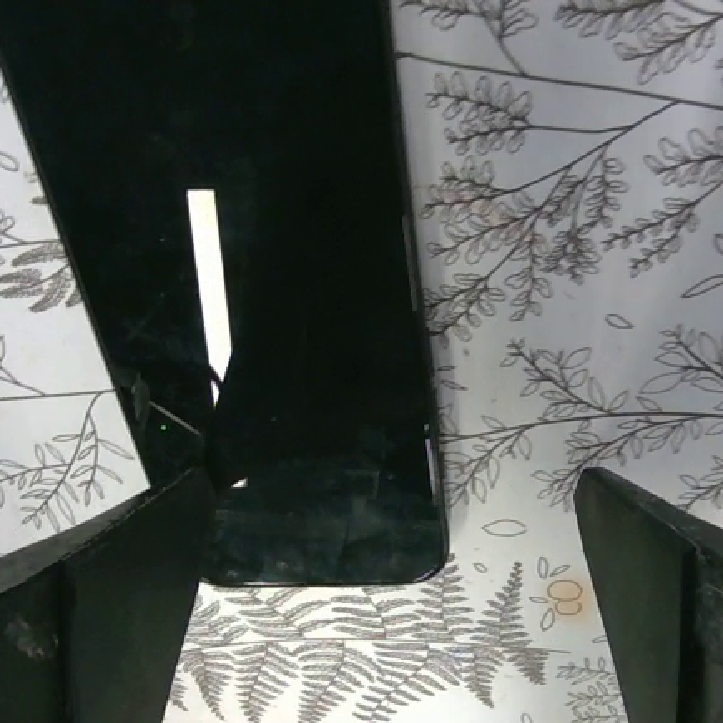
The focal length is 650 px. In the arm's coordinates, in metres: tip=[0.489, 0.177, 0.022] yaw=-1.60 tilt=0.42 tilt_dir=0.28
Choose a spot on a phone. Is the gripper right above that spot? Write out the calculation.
Phone: pixel (152, 98)
Spot straight below the gripper: (390, 479)
Offset right in the picture: about -0.042 m
Offset up in the picture: about 0.082 m
Picture right, in the arm's axes = (cos(yaw), sin(yaw)) = (cos(-1.60), sin(-1.60)) = (-0.029, -1.000)
Picture up, in the arm's axes = (-sin(yaw), cos(yaw)) = (1.000, -0.029)
Move = offset right * picture right + offset up * picture up = -0.042 * (-0.029, -1.000) + 0.082 * (1.000, -0.029) = (0.083, 0.040) m
New position = tip + move = (0.489, 0.177) + (0.083, 0.040) = (0.572, 0.217) m
Distance to move = sqrt(0.083^2 + 0.040^2) = 0.092 m
Lined up (within 0.02 m)? 0.092 >= 0.02, so no
